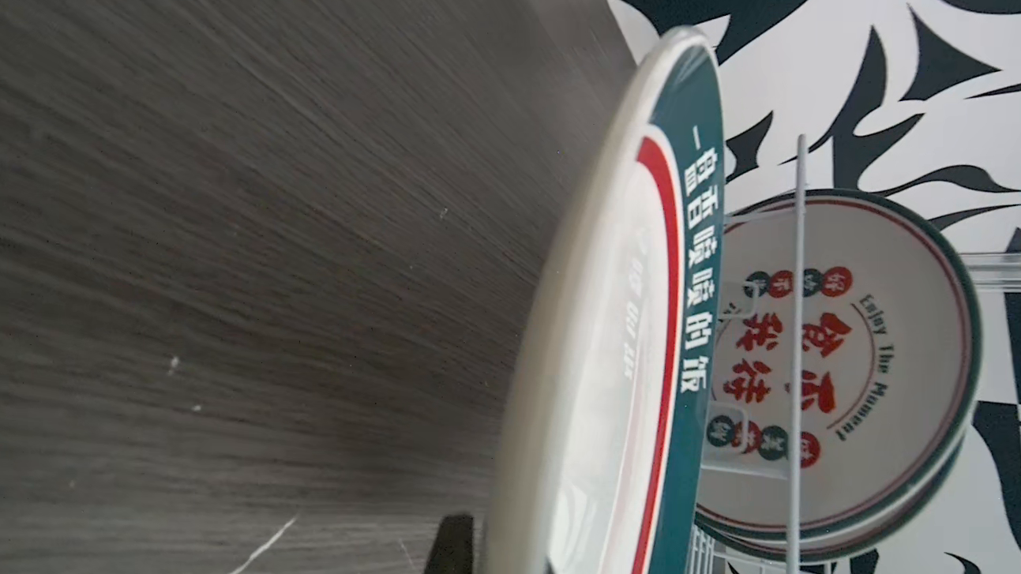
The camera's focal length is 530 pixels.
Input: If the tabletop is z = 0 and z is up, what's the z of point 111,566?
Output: 0.0 centimetres
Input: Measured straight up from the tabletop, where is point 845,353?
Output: 13.6 centimetres
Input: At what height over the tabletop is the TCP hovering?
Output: 8.0 centimetres
